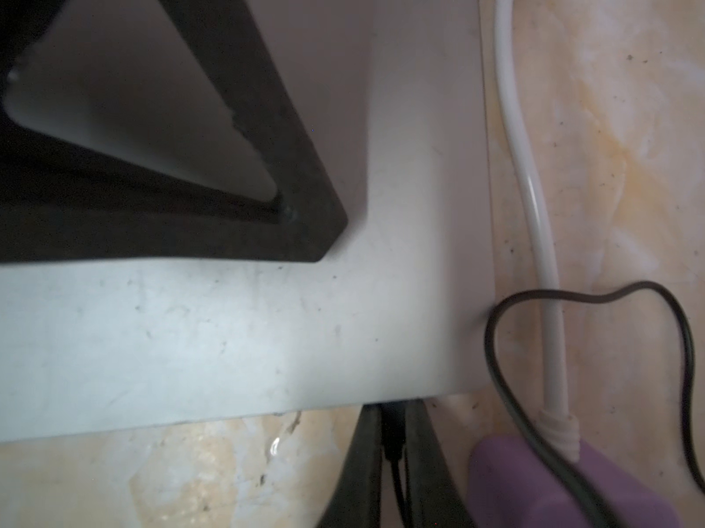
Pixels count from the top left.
the purple power strip at (520, 482) side relative to gripper (left/right) = right
tool tip to the black charger plug at (392, 432) (centimetres) = 0.3
range to the purple power strip at (520, 482) (centimetres) = 7.9
